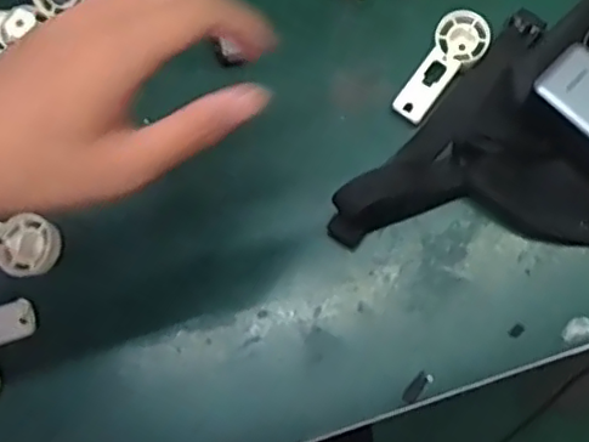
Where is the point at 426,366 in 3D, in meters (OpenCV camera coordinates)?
(0.091, 0.099, 0.478)

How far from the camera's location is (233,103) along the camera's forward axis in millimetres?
334

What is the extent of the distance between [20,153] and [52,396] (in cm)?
24.8

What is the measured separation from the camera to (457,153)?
487 millimetres

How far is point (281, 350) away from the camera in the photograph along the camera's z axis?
19.46 inches

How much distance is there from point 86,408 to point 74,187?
22.8 centimetres

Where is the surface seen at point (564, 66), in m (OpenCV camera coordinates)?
(0.187, -0.108, 0.469)

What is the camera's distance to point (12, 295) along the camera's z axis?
1.674ft

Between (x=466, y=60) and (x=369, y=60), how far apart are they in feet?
0.241

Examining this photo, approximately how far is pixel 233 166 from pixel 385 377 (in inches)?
7.28

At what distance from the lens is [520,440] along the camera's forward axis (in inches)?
44.75

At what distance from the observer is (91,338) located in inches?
20.03

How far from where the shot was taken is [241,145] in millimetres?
524

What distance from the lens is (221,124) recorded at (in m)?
0.335

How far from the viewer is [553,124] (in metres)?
0.508

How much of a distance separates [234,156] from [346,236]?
0.102m

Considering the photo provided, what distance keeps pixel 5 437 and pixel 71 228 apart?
14.1 cm

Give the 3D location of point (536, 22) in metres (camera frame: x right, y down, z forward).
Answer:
(0.188, -0.154, 0.526)
